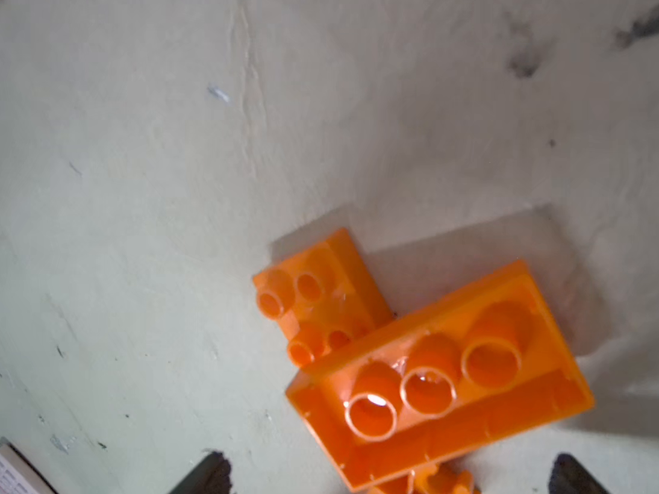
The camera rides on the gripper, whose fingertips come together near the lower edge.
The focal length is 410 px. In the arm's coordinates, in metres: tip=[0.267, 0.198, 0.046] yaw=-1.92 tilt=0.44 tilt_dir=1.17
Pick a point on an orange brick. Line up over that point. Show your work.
Orange brick: pixel (463, 374)
Going straight down, the gripper lands at: (400, 446)
Offset right in the image ≈ 0.014 m
Offset up in the image ≈ 0.024 m
Image right, in the arm's axes = (cos(yaw), sin(yaw)) = (cos(-1.92), sin(-1.92)) = (-0.342, -0.940)
Image up, in the arm's axes = (-sin(yaw), cos(yaw)) = (0.940, -0.342)
Move = offset right · image right + offset up · image up = 0.014 · (-0.342, -0.940) + 0.024 · (0.940, -0.342) = (0.018, -0.021) m
Goal = tip + move = (0.267, 0.198) + (0.018, -0.021) = (0.285, 0.177) m
Distance to move = √(0.018² + (-0.021)²) = 0.028 m
Lined up already (within 0.02 m)? 0.028 ≥ 0.02, so no
